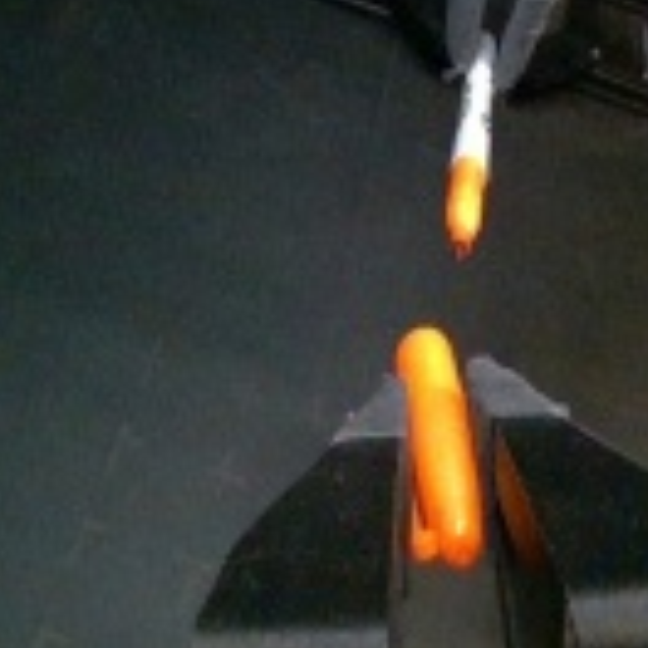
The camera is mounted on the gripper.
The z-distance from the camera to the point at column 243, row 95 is fifty-seven centimetres.
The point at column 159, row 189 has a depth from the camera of fifty centimetres.
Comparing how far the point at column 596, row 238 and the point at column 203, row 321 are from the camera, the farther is the point at column 596, row 238.
